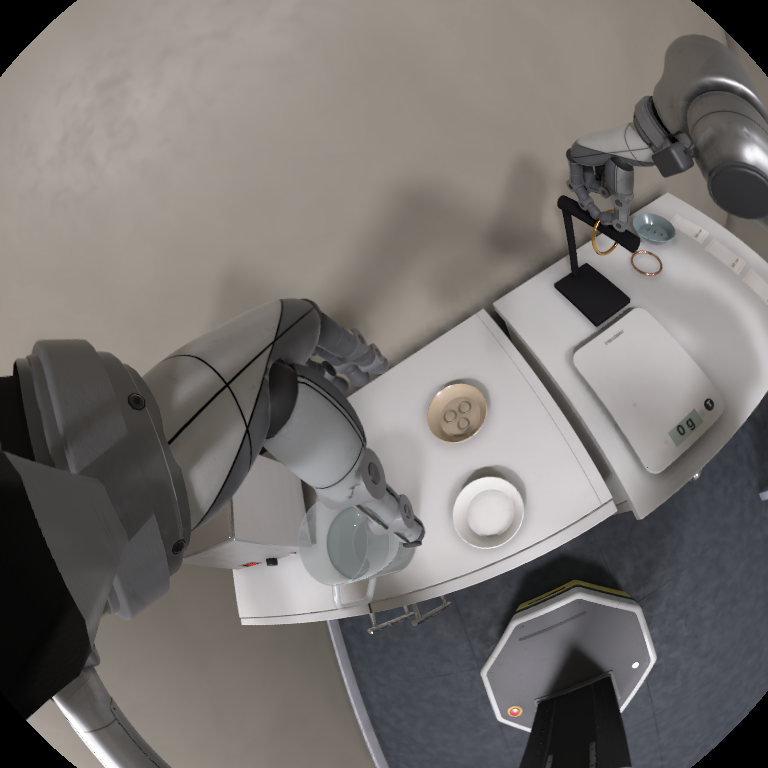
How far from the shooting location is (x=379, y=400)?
573mm

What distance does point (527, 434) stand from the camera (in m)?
0.392

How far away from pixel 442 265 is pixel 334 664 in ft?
5.297

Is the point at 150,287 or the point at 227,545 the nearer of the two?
the point at 150,287

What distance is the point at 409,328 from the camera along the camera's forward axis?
55.2cm

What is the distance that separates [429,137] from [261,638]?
4.973 feet

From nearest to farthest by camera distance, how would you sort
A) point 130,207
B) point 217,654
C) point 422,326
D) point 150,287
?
point 130,207
point 150,287
point 422,326
point 217,654

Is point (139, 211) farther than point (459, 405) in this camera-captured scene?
No

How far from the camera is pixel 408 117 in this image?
0.886ft

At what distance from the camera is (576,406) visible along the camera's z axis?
0.366 meters

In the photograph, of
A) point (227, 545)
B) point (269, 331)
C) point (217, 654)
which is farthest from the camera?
point (217, 654)

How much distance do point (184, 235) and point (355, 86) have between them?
0.964 ft

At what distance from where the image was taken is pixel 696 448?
23.1 cm

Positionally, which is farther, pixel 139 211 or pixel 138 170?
pixel 139 211

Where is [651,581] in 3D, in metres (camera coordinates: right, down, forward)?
(0.955, 0.705, 0.572)

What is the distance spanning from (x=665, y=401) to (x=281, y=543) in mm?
628

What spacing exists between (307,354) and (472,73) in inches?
17.34

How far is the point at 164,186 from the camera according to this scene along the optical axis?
0.799ft

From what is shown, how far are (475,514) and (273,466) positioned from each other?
1.233ft

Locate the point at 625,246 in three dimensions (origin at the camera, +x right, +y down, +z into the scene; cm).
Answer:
(29.0, -16.5, 24.5)

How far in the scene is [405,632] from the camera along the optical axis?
0.968m

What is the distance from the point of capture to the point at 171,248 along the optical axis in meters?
0.309

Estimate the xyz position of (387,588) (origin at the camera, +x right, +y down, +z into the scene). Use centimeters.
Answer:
(0.5, 32.1, 38.9)
